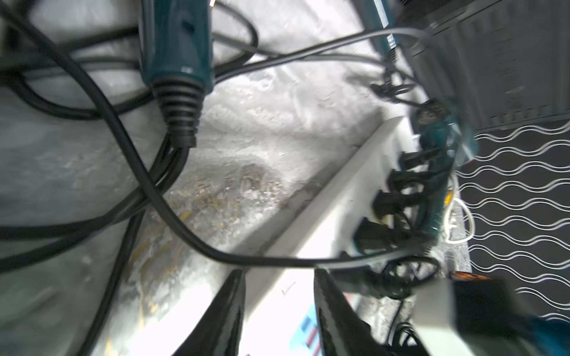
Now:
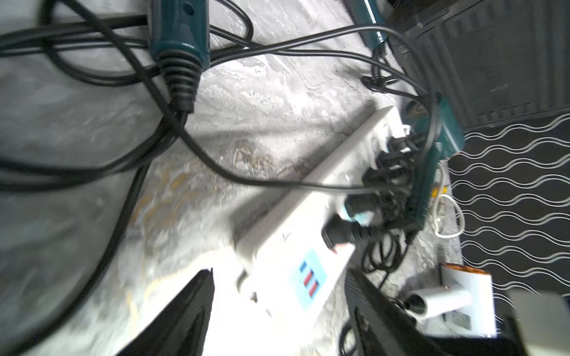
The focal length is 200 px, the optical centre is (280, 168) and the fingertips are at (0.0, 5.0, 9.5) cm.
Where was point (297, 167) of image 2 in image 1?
[308, 188]
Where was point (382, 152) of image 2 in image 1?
[393, 170]
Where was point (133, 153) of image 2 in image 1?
[124, 204]
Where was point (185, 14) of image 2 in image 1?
[184, 32]
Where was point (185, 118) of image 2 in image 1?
[187, 153]
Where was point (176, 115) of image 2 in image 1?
[174, 152]
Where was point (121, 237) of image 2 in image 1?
[113, 299]
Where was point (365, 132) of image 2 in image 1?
[374, 148]
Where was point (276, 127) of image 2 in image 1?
[286, 146]
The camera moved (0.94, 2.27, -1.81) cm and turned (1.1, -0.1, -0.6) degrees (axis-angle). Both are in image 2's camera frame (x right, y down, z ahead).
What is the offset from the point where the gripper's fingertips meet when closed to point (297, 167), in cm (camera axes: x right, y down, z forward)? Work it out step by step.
Same point in image 1: (308, 188)
Lens distortion: small
Corrected for the turn = (308, 188) rotated by (-1.1, 0.1, 0.6) degrees = (308, 192)
Shift in y = 192 − 167 = 25 px
Pixels from centre = 192 − 168 = 24 px
Depth = (focal length × move down − pixels from centre × move ahead) / shift = (200 × 2.27 − 24 × (-1.81)) / 25 = (454 − (-43.44)) / 25 = 497.44 / 25 = 19.9 cm
Right of the camera = (x − centre x) × depth / focal length = (297 − 280) × 19.9 / 200 = 1.7 cm
Down from the camera = (y − centre y) × depth / focal length = (167 − 168) × 19.9 / 200 = -0.1 cm
Offset = (right, down, depth) − fingertips = (1.7, -0.1, 19.9) − (0.0, 5.0, 9.5) = (1.7, -5.1, 10.4) cm
Is that point where the fingertips would close? no
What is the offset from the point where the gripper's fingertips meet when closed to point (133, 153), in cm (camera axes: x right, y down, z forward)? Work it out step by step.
Same point in image 1: (124, 204)
Lens distortion: small
Corrected for the turn = (124, 204) rotated by (-1.1, 0.1, 0.6) degrees = (124, 206)
Shift in y = 206 − 153 = 53 px
Pixels from centre = 206 − 168 = 38 px
Depth = (focal length × move down − pixels from centre × move ahead) / shift = (200 × 2.27 − 38 × (-1.81)) / 53 = (454 − (-68.78)) / 53 = 522.78 / 53 = 9.9 cm
Right of the camera = (x − centre x) × depth / focal length = (133 − 280) × 9.9 / 200 = -7.3 cm
Down from the camera = (y − centre y) × depth / focal length = (153 − 168) × 9.9 / 200 = -0.7 cm
Offset = (right, down, depth) − fingertips = (-7.3, -0.7, 9.9) − (0.0, 5.0, 9.5) = (-7.3, -5.7, 0.4) cm
Is that point where the fingertips would close? no
